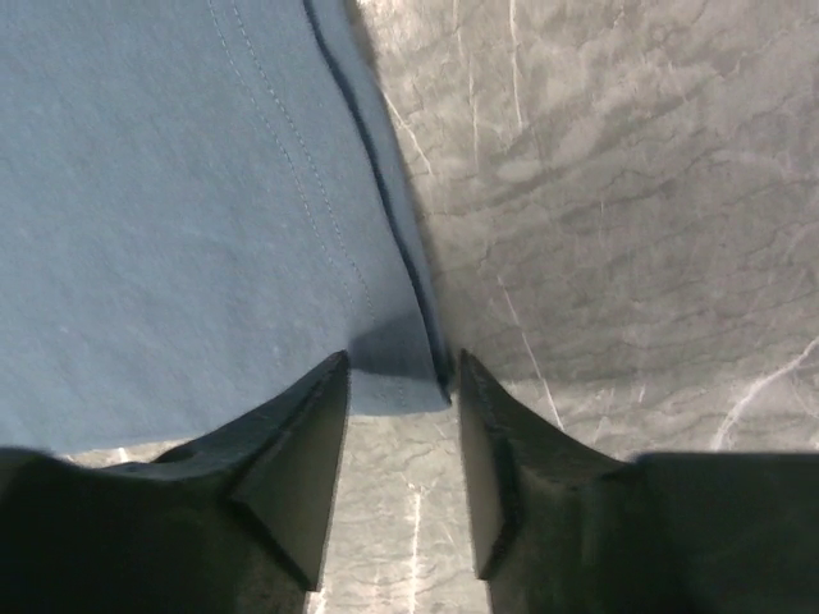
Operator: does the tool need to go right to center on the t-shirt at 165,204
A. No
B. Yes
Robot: A
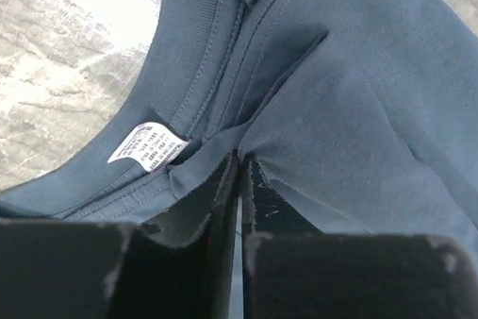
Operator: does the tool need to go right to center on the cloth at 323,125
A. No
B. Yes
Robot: B
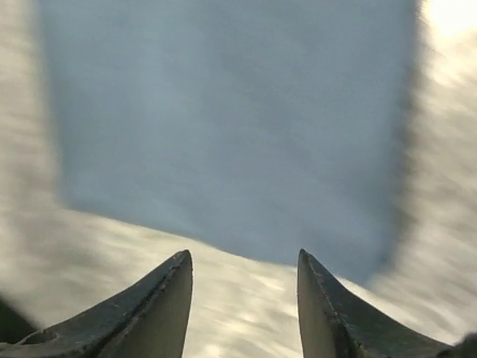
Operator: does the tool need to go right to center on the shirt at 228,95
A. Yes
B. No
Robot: B
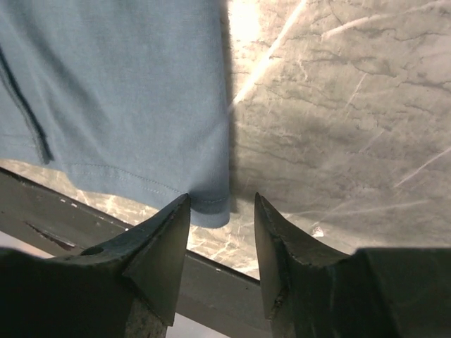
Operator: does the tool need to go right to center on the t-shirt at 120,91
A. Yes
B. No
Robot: B
